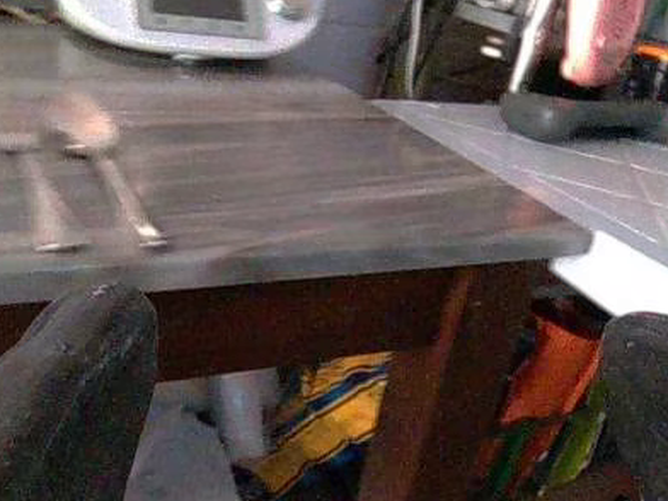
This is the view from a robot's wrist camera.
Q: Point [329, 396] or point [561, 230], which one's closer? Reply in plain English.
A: Point [561, 230], I think.
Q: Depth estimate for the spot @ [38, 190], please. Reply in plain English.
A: It's 34.9 centimeters away.
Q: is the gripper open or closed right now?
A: the gripper is open, with its two dark fingers spread wide apart.
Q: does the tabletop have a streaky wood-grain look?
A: yes, it does
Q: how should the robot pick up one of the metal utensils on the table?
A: grip it gently by the handle
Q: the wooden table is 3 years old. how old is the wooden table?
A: 3 years old
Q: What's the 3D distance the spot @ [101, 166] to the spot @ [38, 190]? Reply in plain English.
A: I'd say 4.6 centimeters.
